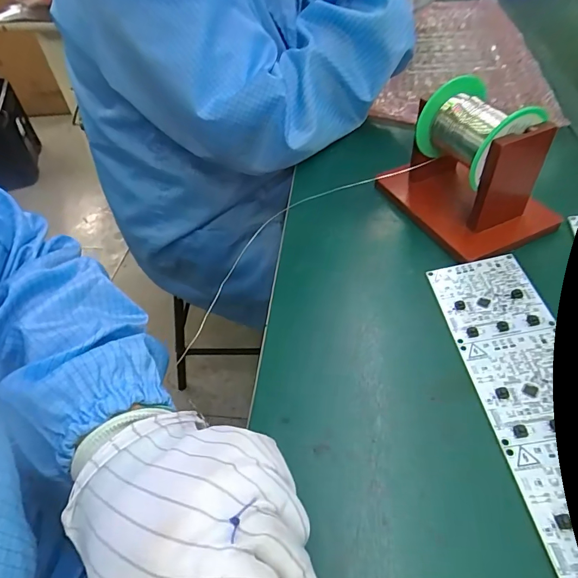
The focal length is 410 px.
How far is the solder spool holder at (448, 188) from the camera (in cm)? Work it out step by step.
Endpoints: (375, 184), (549, 150)
Physical size ≈ 14.9 cm
Size in pixels = √((549 − 375)² + (184 − 150)²) = 177 px
Depth = focal length × physical size ÷ size in pixels = 410 × 14.9 ÷ 177 = 34.5 cm
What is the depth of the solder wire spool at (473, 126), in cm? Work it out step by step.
Endpoints: (415, 142), (547, 114)
Physical size ≈ 10.8 cm
Size in pixels = √((547 − 415)² + (142 − 114)²) = 135 px
Depth = focal length × physical size ÷ size in pixels = 410 × 10.8 ÷ 135 = 32.8 cm
